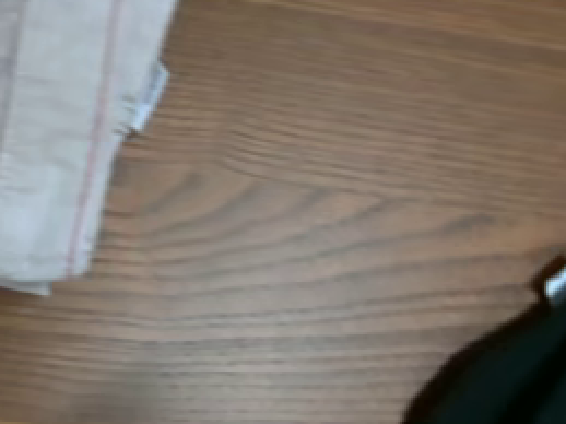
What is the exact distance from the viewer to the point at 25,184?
0.776ft

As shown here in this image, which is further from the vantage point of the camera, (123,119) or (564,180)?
(564,180)

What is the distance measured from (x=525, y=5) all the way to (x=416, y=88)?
0.08m

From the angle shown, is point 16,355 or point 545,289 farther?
point 545,289

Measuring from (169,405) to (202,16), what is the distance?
0.19 meters

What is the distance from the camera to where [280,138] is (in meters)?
0.35

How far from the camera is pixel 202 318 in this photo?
318 millimetres

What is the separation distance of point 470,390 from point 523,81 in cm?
15.9

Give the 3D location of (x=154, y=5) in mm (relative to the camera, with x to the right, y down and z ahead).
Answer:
(-53, -83, 288)

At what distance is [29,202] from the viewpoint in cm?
23.7

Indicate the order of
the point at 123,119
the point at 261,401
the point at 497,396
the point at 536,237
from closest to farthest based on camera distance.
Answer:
the point at 123,119, the point at 261,401, the point at 497,396, the point at 536,237

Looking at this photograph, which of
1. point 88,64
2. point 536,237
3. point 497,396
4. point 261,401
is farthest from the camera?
point 536,237

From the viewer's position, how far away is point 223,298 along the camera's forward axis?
32.2 cm

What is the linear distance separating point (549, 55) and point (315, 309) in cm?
18.3

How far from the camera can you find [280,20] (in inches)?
14.20

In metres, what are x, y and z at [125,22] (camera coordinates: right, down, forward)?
(-0.059, -0.071, 0.264)

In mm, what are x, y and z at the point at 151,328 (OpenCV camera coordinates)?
(-59, 52, 310)

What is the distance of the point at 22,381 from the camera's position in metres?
0.29

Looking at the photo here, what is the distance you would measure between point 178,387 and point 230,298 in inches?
1.85

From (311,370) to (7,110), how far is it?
0.18 m

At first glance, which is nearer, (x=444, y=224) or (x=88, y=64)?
(x=88, y=64)

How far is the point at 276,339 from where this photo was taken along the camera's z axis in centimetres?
32.5

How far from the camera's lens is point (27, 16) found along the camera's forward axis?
0.25 metres
